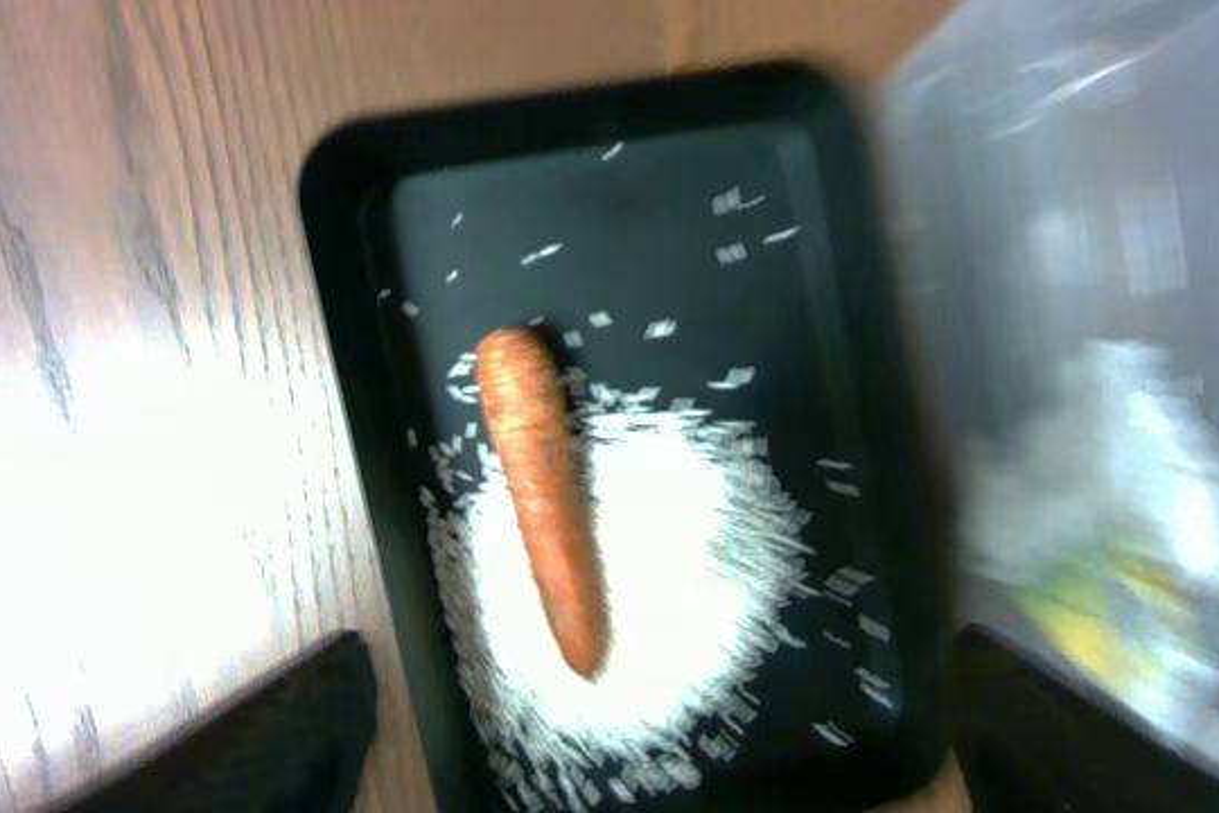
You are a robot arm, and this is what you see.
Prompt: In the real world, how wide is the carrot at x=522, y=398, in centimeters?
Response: 2.3 cm

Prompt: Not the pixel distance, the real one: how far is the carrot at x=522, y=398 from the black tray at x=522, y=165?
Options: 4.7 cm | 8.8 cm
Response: 8.8 cm

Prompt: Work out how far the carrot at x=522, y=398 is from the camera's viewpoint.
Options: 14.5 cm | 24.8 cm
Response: 24.8 cm

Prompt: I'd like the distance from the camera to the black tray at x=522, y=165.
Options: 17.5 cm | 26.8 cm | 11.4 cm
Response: 26.8 cm

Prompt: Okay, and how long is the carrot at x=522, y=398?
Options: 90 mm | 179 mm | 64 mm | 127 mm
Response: 127 mm

